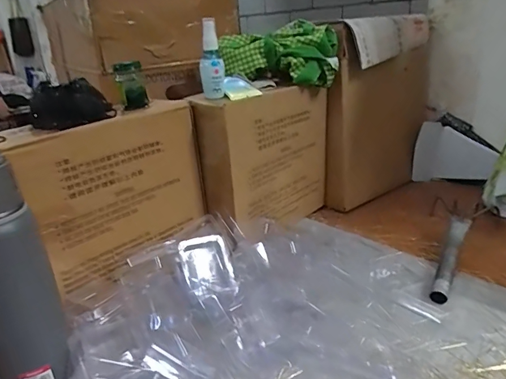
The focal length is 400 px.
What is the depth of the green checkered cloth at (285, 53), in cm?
74.1
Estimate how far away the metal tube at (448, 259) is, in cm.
62.3
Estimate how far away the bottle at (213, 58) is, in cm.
61.4
